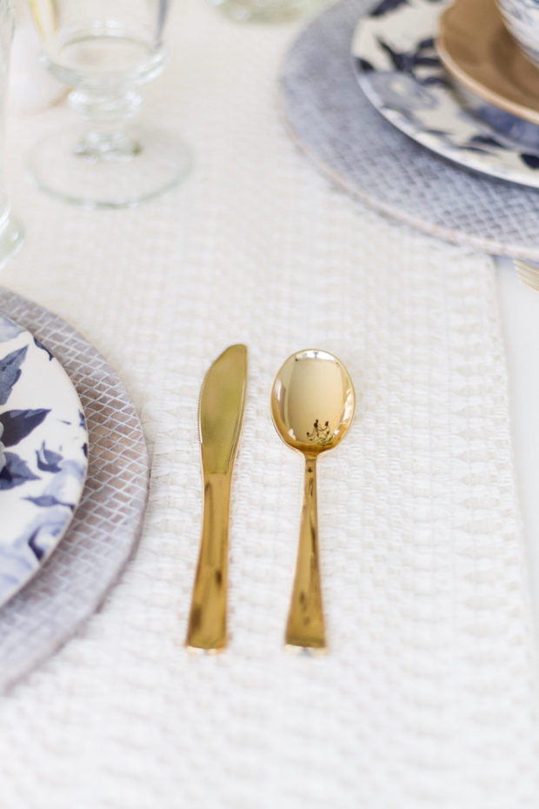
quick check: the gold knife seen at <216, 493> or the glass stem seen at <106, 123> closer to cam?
The gold knife

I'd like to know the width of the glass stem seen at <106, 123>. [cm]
~2.9 centimeters

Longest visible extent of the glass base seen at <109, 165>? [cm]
~9.8 centimeters

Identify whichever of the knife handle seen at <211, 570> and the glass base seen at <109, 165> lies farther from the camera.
The glass base

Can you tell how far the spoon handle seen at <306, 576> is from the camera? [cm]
~48.4 centimeters

